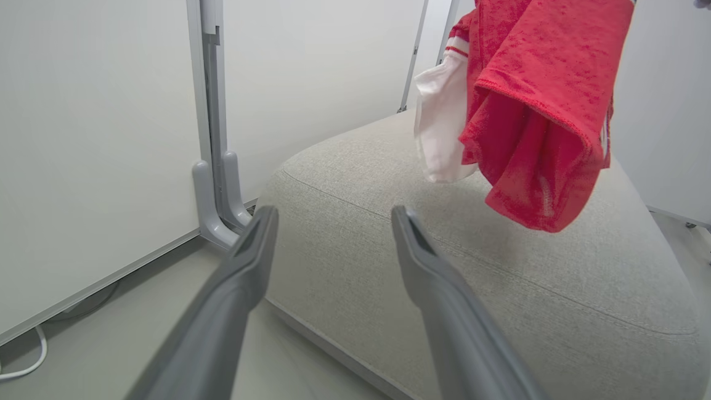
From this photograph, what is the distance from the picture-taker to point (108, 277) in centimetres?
52.9

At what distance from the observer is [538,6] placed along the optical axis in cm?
22.0

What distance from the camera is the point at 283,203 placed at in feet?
1.379

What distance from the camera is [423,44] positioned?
54.75 inches

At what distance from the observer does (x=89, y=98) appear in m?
0.410

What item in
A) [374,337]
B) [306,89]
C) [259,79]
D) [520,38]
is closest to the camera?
[520,38]

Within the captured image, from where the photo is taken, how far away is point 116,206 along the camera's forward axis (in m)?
0.500

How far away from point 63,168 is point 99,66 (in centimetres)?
15.9

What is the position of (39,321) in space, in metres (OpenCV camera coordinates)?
(-0.514, 0.199, 0.448)

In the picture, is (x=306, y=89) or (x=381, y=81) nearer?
(x=306, y=89)

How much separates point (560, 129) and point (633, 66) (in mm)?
1316

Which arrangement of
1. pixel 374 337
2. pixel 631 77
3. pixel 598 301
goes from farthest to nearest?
pixel 631 77 → pixel 374 337 → pixel 598 301

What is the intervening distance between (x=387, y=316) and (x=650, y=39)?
140.4 centimetres

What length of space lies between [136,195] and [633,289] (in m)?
0.710

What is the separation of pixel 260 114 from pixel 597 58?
668mm

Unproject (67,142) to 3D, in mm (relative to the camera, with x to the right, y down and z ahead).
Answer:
(-416, -84, 404)

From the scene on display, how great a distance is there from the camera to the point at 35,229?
15.89 inches

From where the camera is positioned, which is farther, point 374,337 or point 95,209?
point 95,209

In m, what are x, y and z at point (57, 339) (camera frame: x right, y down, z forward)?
(-0.523, 0.246, 0.489)

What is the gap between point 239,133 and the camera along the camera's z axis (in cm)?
69.5

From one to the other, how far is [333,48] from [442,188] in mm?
674

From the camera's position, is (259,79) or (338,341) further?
(259,79)

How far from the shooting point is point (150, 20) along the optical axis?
44.4 cm
